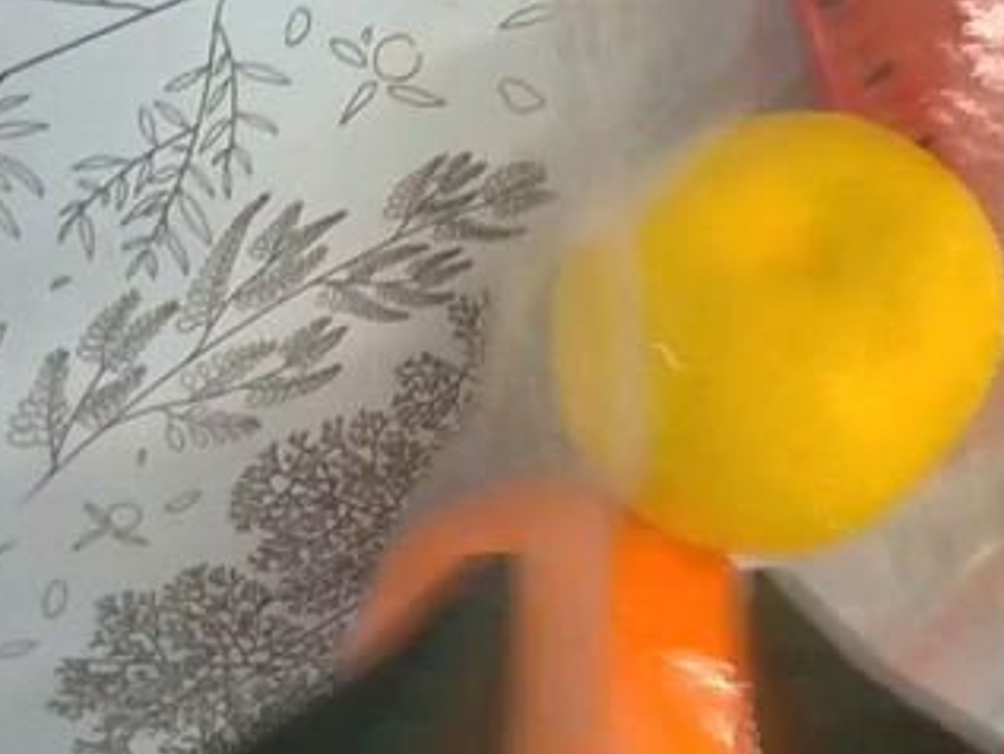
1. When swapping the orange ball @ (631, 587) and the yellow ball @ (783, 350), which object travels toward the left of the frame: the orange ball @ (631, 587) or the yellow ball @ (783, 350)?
the yellow ball
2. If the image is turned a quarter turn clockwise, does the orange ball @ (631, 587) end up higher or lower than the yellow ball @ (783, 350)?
higher
